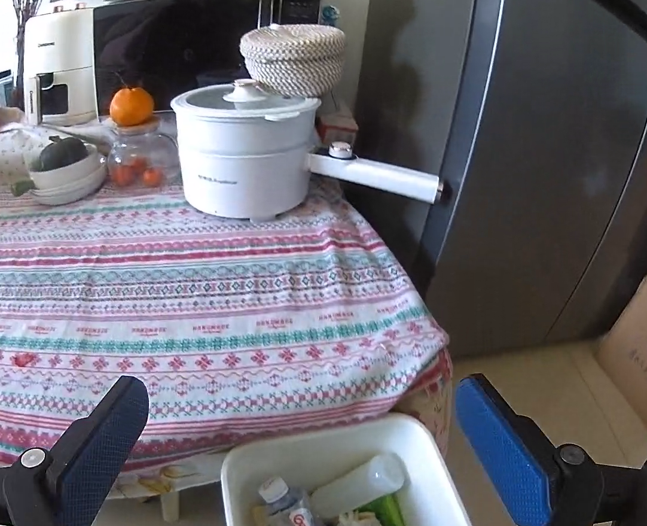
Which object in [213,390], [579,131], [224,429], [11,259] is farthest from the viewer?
[579,131]

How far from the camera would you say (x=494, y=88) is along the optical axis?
0.406m

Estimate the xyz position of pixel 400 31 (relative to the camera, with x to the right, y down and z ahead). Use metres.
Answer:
(0.166, -0.483, 0.648)

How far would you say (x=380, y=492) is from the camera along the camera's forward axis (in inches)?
14.56

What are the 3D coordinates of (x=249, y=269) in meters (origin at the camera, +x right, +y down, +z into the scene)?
(-0.097, 0.009, 0.473)

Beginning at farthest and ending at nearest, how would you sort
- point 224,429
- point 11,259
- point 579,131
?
point 579,131
point 11,259
point 224,429

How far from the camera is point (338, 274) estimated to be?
1.553 ft

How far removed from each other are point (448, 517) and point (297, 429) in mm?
187

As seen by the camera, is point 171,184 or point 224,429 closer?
point 224,429

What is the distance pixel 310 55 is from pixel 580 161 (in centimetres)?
46.9

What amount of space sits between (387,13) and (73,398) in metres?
0.911

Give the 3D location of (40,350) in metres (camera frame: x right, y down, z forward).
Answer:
(-0.314, 0.096, 0.312)

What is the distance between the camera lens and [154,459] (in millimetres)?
278

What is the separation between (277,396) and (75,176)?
0.538 m

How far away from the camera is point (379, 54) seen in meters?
0.779

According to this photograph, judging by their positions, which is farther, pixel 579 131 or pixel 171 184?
pixel 171 184

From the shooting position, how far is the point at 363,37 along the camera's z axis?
2.872ft

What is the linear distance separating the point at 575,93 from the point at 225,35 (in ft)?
2.002

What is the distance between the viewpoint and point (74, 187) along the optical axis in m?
0.544

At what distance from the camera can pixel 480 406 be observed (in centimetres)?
9.4

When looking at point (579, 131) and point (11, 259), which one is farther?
point (579, 131)

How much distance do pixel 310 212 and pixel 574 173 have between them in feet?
1.522

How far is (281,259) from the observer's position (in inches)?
19.59
